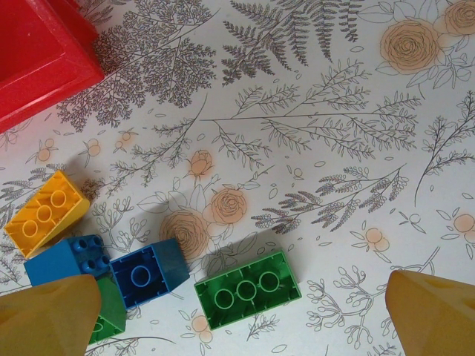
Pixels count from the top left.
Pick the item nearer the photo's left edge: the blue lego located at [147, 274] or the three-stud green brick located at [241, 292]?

the blue lego

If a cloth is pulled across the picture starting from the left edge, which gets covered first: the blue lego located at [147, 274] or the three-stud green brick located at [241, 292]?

the blue lego

